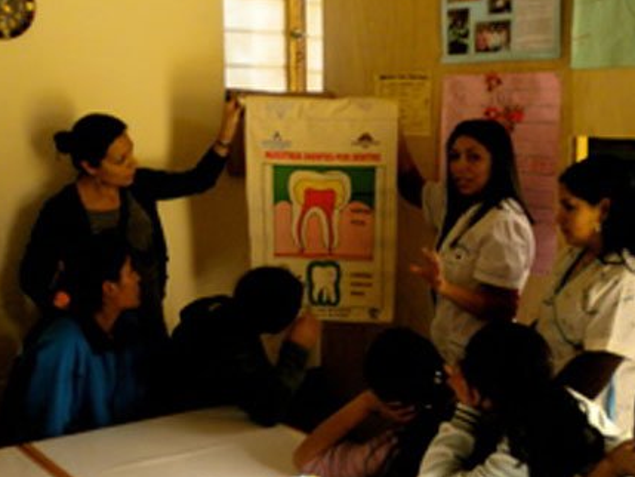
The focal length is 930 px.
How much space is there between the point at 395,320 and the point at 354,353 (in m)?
0.26

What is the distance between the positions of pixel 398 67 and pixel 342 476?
180 centimetres

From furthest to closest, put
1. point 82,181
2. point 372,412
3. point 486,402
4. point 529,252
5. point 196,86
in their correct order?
point 196,86 > point 82,181 > point 529,252 > point 372,412 > point 486,402

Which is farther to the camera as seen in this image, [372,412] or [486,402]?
[372,412]

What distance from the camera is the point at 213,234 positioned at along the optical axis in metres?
3.82

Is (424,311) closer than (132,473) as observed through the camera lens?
No

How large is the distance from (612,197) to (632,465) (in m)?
0.77

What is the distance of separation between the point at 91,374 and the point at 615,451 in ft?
4.56

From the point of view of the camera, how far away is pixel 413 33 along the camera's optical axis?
10.7 feet

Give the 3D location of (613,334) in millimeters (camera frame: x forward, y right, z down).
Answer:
(2040, 645, 208)

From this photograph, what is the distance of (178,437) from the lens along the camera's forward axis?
2240 millimetres

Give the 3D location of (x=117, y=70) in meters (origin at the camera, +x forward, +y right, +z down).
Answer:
(3.48, -0.75, -0.63)

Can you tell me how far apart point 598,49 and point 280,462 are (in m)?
1.45

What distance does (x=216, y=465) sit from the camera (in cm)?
205

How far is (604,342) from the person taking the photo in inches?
80.4

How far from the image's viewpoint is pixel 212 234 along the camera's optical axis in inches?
150

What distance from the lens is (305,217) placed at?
3.27 meters

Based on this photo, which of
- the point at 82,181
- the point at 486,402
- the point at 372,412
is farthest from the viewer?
the point at 82,181

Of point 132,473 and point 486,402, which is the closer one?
point 486,402

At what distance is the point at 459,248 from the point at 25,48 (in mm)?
1705

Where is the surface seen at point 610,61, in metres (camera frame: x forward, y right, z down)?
(2.59, 0.80, -0.48)

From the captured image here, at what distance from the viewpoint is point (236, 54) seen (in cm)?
533

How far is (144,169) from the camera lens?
3316mm
